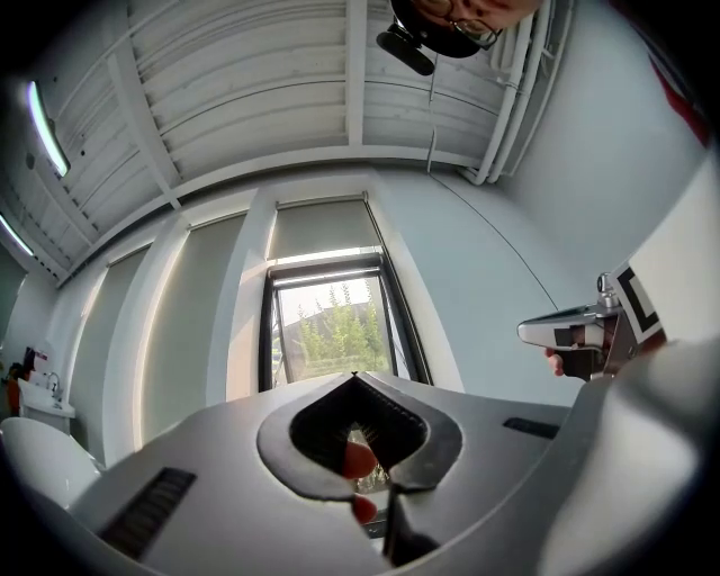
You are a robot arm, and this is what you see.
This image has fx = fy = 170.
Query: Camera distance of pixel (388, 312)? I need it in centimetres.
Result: ~104.7 cm
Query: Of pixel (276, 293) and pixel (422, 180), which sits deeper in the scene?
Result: pixel (422, 180)
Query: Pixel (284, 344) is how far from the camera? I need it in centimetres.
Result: ~96.1 cm
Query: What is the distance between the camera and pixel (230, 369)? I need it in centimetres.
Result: ~45.4 cm
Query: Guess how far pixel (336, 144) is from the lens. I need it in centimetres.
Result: ~108.9 cm
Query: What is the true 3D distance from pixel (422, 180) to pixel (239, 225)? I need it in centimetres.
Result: ~148.6 cm
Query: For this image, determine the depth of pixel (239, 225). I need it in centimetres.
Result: ~109.8 cm
